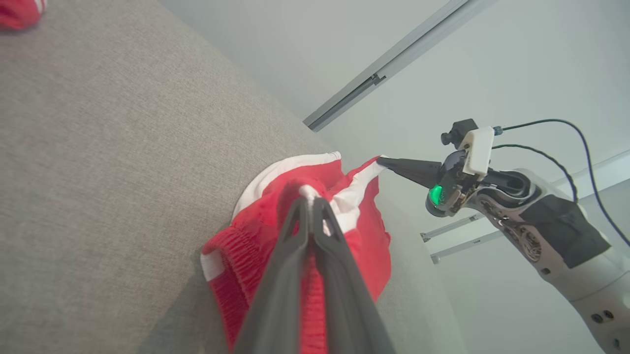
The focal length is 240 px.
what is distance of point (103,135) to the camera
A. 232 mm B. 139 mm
B
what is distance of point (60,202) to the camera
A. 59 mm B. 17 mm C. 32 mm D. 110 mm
D
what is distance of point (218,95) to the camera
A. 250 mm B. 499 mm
A
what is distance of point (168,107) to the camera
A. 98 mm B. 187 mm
B
